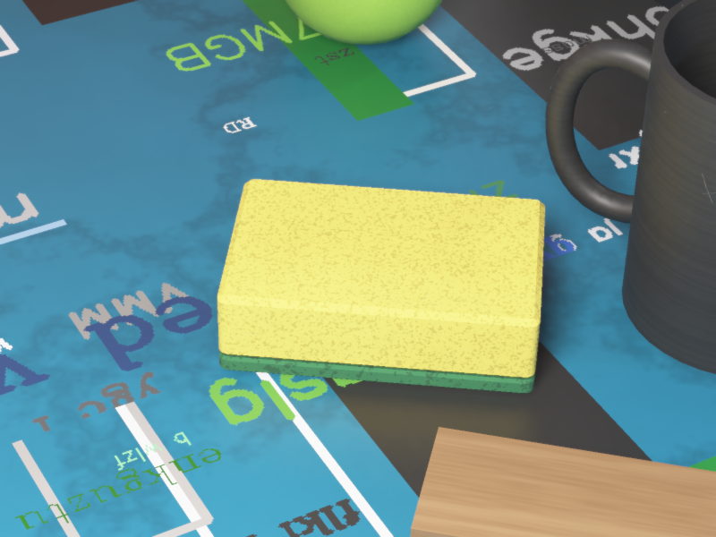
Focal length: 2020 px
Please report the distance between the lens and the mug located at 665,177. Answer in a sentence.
From where the picture was taken, the mug located at 665,177 is about 65.0cm away.
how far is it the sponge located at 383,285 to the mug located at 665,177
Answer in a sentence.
Measured in 3D, the distance from the sponge located at 383,285 to the mug located at 665,177 is 9.8cm.
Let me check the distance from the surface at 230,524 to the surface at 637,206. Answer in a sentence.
From the surface at 230,524 to the surface at 637,206 it is 17.6cm.
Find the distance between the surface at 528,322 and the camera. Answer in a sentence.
By my estimate, the surface at 528,322 is 65.0cm from the camera.
